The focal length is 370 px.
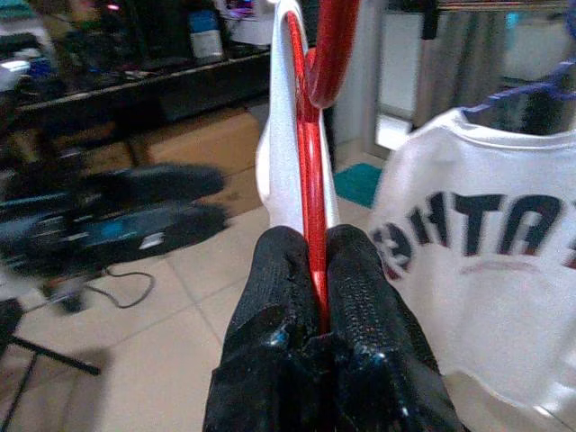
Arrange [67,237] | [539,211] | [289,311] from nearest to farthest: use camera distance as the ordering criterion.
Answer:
1. [289,311]
2. [67,237]
3. [539,211]

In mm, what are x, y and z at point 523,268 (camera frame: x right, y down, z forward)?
(279, 68, 430)

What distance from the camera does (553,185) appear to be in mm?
385

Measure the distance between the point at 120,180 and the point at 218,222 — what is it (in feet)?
0.200

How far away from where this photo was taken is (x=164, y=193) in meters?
0.215

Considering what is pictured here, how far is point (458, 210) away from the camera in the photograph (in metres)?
0.439

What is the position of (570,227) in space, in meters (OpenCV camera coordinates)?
(0.300, 0.017, 0.386)

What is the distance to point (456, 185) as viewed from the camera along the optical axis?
0.430 metres

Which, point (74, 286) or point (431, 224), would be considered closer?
point (74, 286)

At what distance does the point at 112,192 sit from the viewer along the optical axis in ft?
0.650

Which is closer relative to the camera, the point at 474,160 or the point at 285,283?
the point at 285,283

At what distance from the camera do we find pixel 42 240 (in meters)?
0.167

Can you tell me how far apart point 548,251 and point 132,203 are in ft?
1.427

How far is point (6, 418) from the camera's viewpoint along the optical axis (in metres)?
0.934

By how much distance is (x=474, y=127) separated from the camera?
1.332ft

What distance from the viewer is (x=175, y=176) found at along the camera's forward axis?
0.217m

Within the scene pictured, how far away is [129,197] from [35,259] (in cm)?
5.5

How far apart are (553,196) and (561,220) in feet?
0.090

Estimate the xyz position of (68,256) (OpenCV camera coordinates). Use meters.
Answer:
(-0.105, 0.022, 0.172)

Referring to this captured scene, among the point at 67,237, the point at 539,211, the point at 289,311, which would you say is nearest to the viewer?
the point at 289,311

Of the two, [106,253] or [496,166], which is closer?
[106,253]

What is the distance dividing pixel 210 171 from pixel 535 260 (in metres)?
0.394

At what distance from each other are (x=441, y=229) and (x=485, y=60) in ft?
3.265
